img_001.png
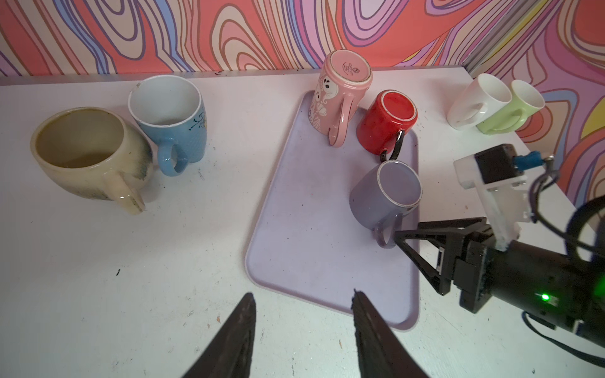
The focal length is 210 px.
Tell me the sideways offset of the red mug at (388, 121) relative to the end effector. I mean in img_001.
Right by 152 millimetres.

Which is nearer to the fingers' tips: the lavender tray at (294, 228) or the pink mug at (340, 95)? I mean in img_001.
The lavender tray.

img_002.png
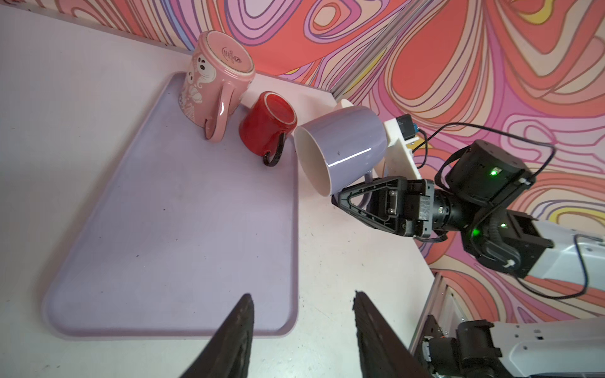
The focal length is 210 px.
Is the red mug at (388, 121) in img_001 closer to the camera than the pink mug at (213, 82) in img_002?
Nope.

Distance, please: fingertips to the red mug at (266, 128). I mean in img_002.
326 millimetres.

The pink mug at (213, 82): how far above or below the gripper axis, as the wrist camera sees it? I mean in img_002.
Up by 76 millimetres.

